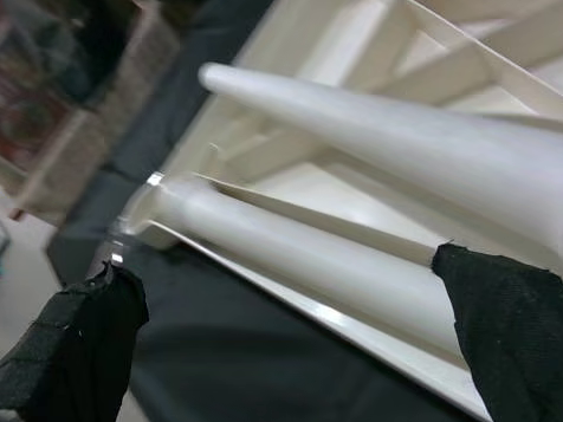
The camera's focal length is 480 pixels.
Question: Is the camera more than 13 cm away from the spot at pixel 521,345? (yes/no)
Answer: no

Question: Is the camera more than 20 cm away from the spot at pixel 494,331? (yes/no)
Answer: no

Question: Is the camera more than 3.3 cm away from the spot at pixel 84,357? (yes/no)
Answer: yes

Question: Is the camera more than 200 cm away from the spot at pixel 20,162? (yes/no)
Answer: no

